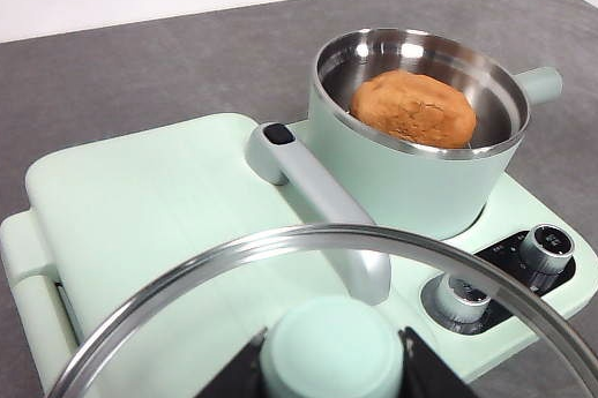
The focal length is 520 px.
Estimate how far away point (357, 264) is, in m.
0.289
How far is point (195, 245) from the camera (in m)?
0.313
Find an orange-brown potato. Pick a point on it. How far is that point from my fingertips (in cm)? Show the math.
Where the fingertips would meet: at (337, 349), depth ~ 12.3 cm
Orange-brown potato: at (412, 109), depth ~ 36.4 cm
Ahead = object depth - fingertip depth = 36.4 - 12.3 = 24.1 cm
Right of the fingertips ~ 5.4 cm
Down from the fingertips ~ -10.9 cm
Distance = sqrt(ahead**2 + right**2 + down**2) = sqrt(24.1**2 + 5.4**2 + (-10.9)**2) = 27.0 cm
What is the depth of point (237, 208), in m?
0.339
